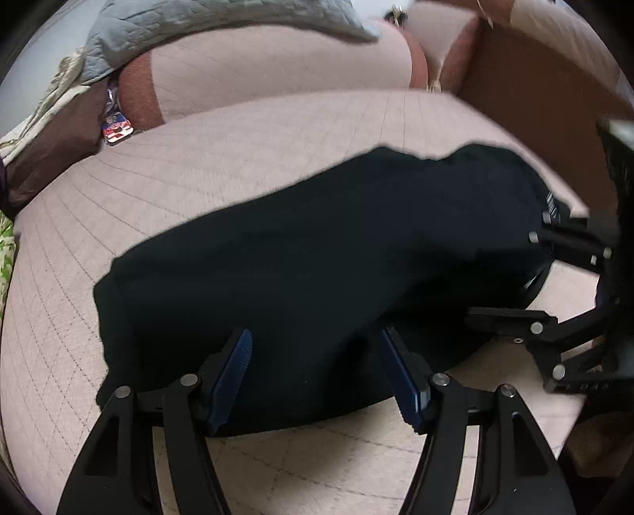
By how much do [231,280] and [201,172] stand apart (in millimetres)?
167

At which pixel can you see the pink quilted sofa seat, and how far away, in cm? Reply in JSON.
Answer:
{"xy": [246, 143], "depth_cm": 28.0}

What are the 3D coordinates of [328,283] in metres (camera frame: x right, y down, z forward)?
(0.008, 0.011, 0.148)

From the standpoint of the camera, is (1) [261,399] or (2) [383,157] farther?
(2) [383,157]

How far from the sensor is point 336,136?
294 mm

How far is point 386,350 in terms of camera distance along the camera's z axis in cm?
10.1

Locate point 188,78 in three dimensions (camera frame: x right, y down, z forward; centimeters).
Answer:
(-24.8, -36.6, 32.3)

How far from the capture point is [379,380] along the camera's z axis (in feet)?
0.415

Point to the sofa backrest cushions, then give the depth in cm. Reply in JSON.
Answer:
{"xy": [277, 67], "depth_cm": 37.5}

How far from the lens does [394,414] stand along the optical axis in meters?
0.121

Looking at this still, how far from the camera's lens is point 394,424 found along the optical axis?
11.7cm

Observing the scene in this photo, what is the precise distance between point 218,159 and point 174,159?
7.1 centimetres

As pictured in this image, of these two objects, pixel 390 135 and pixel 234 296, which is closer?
pixel 234 296

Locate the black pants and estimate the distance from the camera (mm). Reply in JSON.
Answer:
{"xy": [317, 253], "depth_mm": 159}

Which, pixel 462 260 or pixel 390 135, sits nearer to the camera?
pixel 462 260

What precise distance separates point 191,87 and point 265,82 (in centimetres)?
15.3

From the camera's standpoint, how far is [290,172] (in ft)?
0.796

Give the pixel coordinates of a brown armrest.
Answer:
(527, 91)

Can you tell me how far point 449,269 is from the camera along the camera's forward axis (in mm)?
148

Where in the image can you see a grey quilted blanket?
[178, 20]

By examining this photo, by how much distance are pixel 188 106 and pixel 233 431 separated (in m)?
0.528

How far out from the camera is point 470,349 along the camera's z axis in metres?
0.136
